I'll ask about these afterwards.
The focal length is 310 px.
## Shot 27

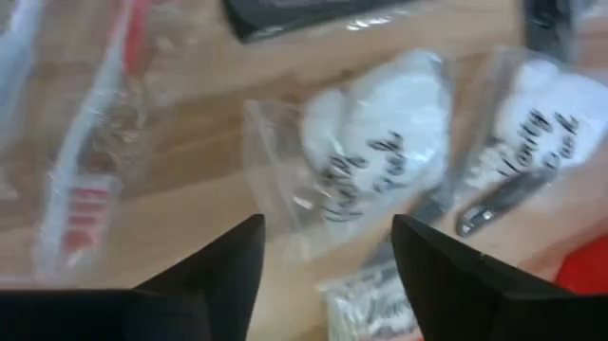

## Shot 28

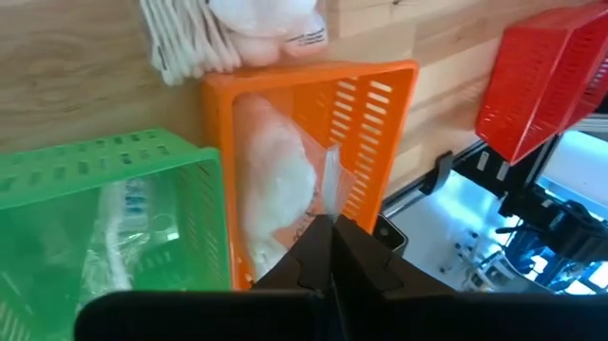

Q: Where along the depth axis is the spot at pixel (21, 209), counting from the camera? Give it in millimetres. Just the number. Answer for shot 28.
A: 140
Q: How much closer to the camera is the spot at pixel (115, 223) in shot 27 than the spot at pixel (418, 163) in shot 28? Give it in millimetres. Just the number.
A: 217
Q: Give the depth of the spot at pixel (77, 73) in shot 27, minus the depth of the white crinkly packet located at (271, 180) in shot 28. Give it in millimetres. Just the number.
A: -36
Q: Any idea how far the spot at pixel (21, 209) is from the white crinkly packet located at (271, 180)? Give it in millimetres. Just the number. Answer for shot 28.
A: 118
